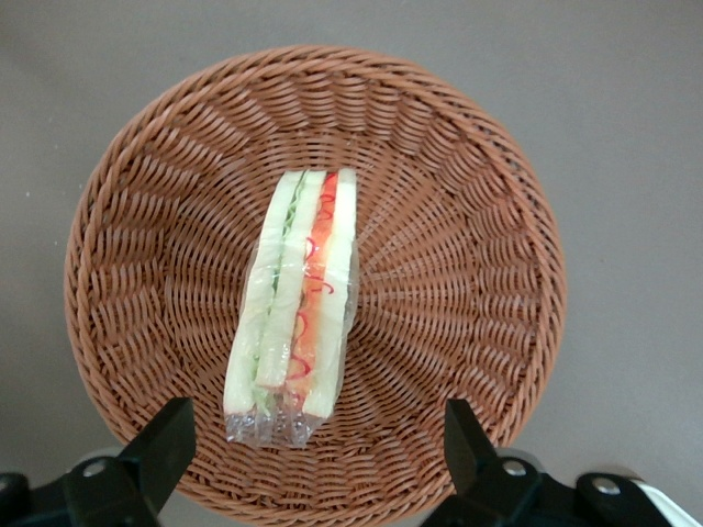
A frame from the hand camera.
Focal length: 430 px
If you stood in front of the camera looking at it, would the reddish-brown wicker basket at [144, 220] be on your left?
No.
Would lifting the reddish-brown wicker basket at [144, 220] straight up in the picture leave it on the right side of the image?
No.
